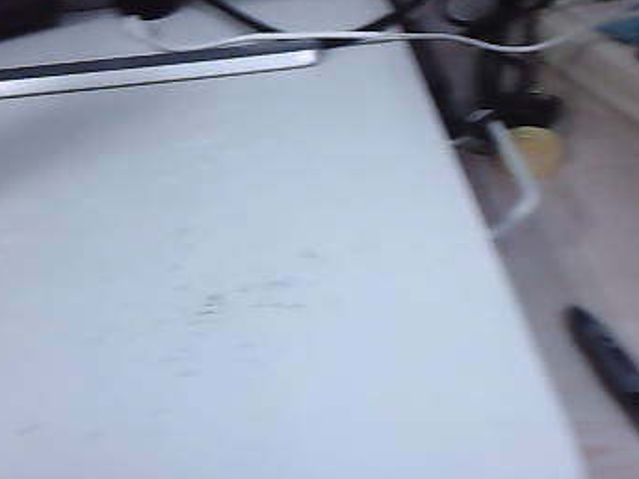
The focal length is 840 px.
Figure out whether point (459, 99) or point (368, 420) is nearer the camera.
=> point (368, 420)
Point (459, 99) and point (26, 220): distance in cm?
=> 26.0 cm
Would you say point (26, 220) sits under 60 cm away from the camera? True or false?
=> true
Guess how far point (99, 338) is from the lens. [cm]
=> 27.2 cm
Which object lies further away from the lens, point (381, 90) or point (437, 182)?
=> point (381, 90)
